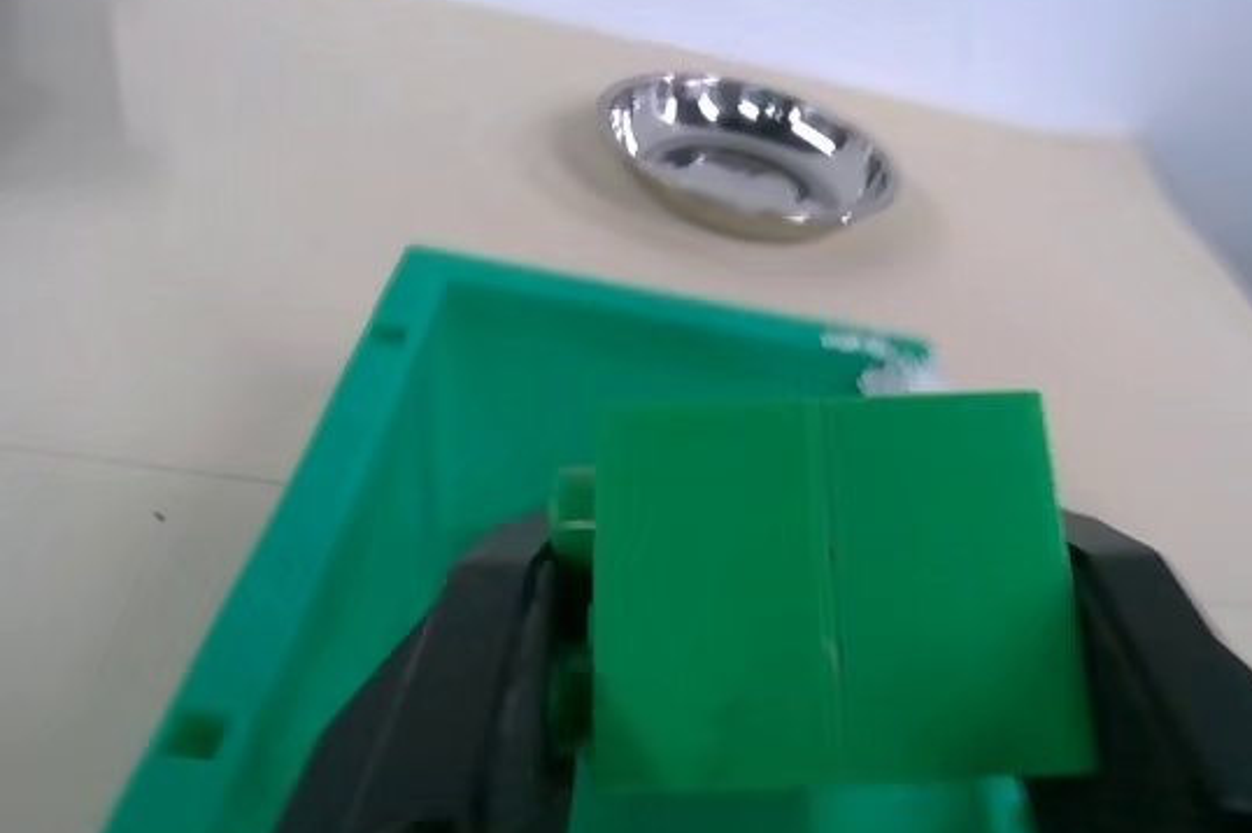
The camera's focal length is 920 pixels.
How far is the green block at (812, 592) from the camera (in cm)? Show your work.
Physical span ≈ 4.0 cm
Edge pixels: (594, 603), (1070, 580)
Apparent span = sqrt((1070 - 594)^2 + (603 - 580)^2) = 477 px
Depth = focal length * physical span / apparent span = 920 * 4.0 / 477 = 7.7 cm
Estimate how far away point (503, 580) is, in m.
0.077
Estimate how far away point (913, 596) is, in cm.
7.7
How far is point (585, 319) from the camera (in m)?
0.222
